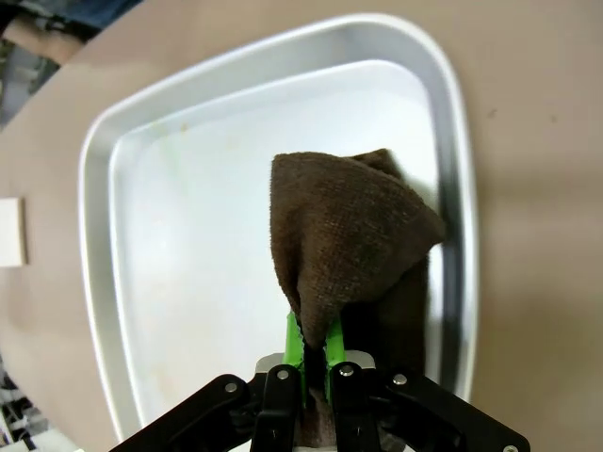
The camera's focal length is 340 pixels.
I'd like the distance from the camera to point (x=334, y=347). Roughly 111 millimeters from the viewpoint.
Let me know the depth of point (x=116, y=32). Around 282 millimeters.
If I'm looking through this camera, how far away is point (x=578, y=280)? Roughly 127 millimeters.
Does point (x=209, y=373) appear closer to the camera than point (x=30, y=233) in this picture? Yes.
